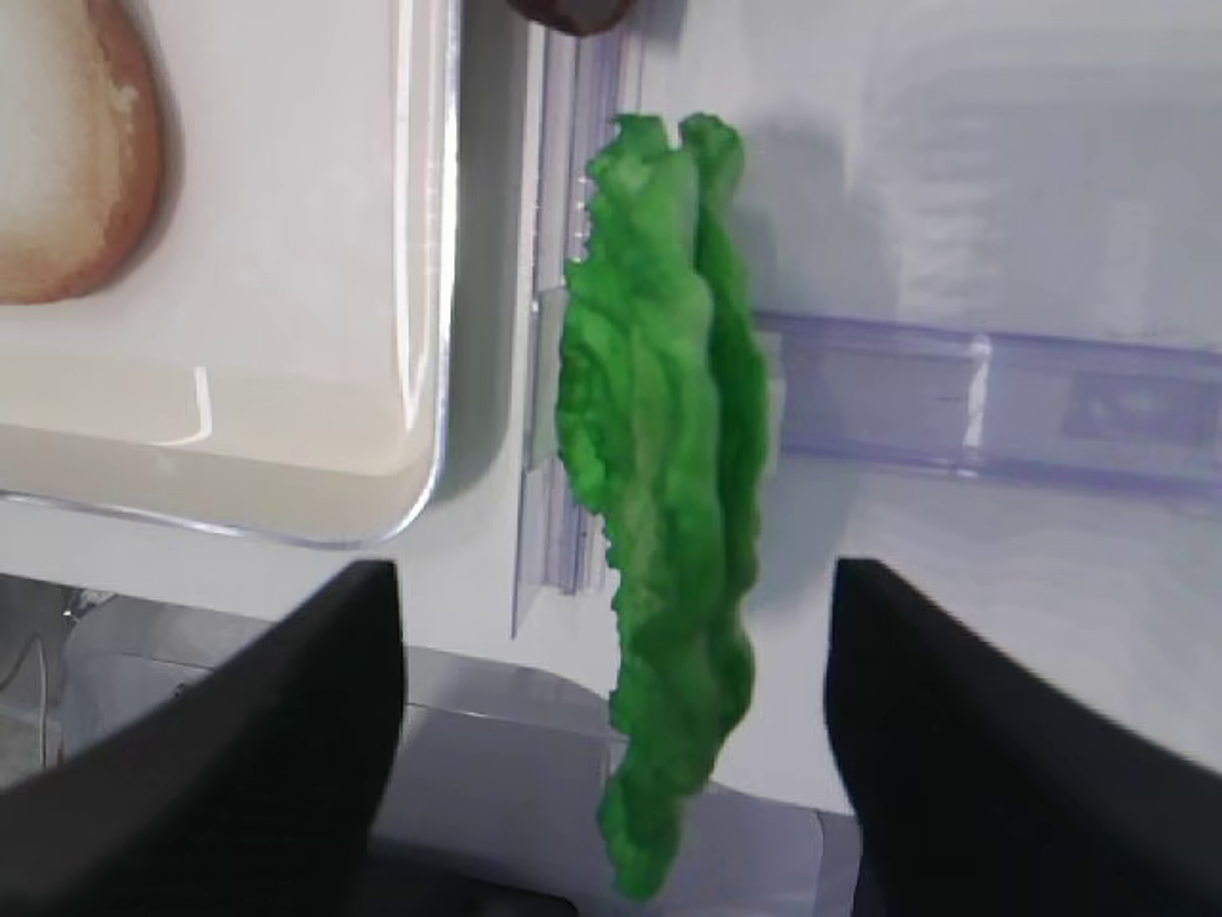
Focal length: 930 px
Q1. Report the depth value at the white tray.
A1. approx. 9.5 inches

